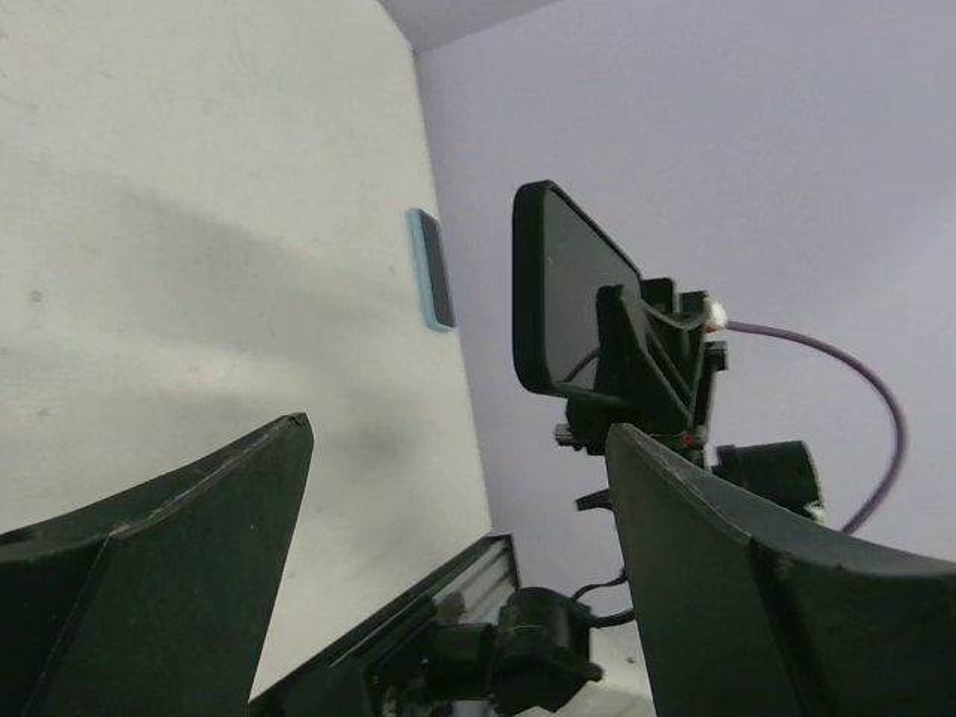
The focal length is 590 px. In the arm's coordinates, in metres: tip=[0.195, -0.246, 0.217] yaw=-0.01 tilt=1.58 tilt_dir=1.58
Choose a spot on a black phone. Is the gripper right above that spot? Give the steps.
Black phone: pixel (562, 254)
Spot straight below the gripper: left of the image
Offset right in the image ≈ 0.021 m
Offset up in the image ≈ 0.083 m
Image right, in the arm's axes = (cos(yaw), sin(yaw)) = (cos(-0.01), sin(-0.01)) = (1.000, -0.010)
Image up, in the arm's axes = (-sin(yaw), cos(yaw)) = (0.010, 1.000)
Move = offset right × image right + offset up × image up = 0.021 × (1.000, -0.010) + 0.083 × (0.010, 1.000) = (0.022, 0.083) m
Target = tip + move = (0.195, -0.246) + (0.022, 0.083) = (0.217, -0.163) m
Distance to move = √(0.022² + 0.083²) = 0.086 m
Lined up (within 0.02 m)? 0.086 ≥ 0.02, so no
